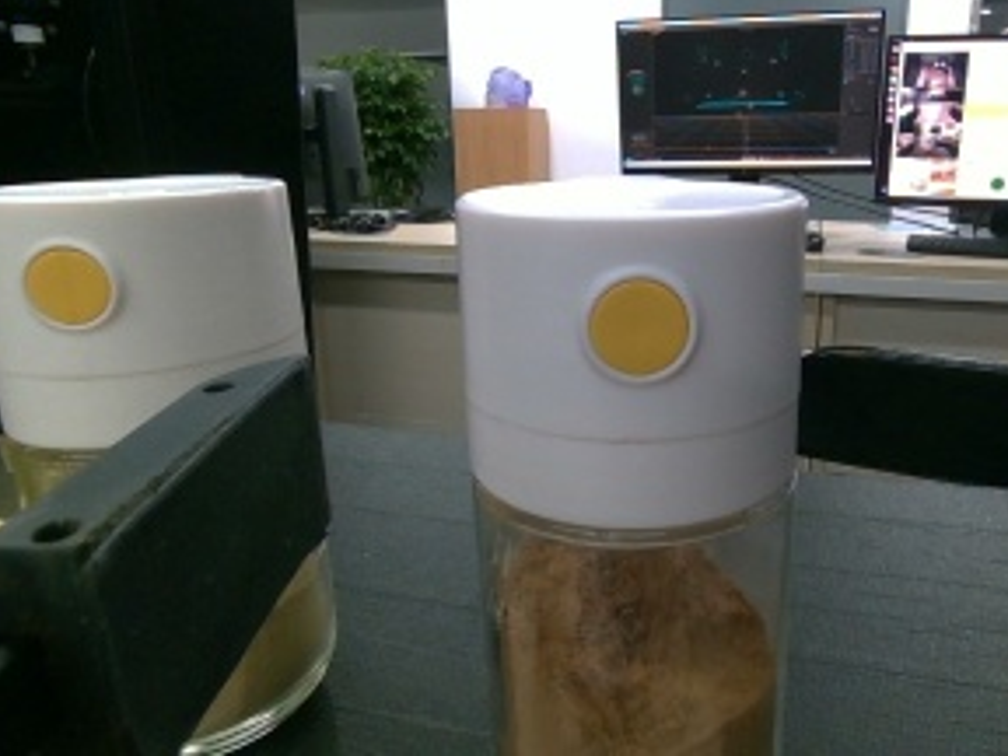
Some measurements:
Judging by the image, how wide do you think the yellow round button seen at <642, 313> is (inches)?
0.5 in
